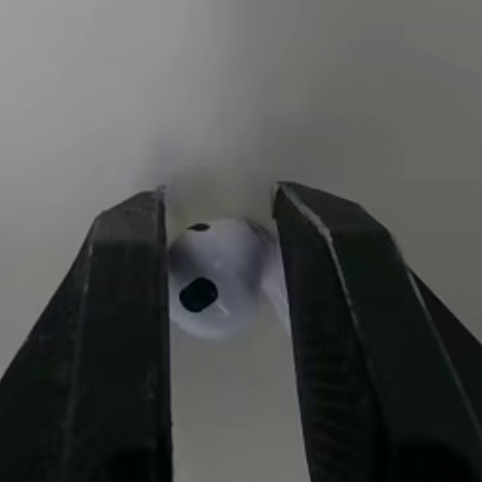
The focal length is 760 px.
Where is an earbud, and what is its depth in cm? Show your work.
Location: (222, 261)
Edge pixels: (216, 220), (232, 334)
Apparent span = sqrt((232 - 216)**2 + (334 - 220)**2) = 115 px
Physical span ~ 1.6 cm
Distance from the camera = focal length * physical span / apparent span = 760 * 1.6 / 115 = 10.6 cm
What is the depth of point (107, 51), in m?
0.099
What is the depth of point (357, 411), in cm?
6.5
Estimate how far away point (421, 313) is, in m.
0.068
